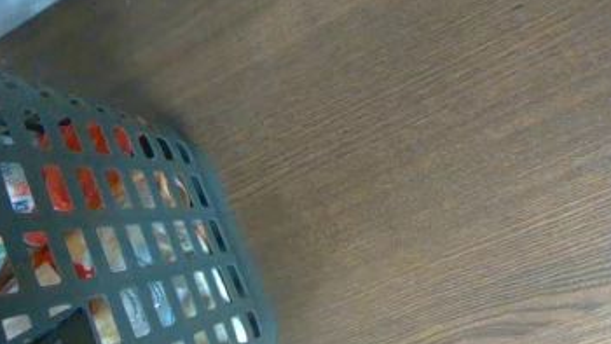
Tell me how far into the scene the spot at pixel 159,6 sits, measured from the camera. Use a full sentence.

The distance between the lens and the spot at pixel 159,6 is 518 mm.

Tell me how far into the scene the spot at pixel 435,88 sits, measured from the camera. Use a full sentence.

The distance between the lens and the spot at pixel 435,88 is 418 mm.

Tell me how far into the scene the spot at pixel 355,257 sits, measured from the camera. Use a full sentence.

The distance between the lens and the spot at pixel 355,257 is 443 mm.

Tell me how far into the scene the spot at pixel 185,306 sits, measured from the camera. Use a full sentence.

The distance between the lens and the spot at pixel 185,306 is 370 mm.

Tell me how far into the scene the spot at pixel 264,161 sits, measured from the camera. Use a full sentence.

The distance between the lens and the spot at pixel 264,161 is 475 mm.

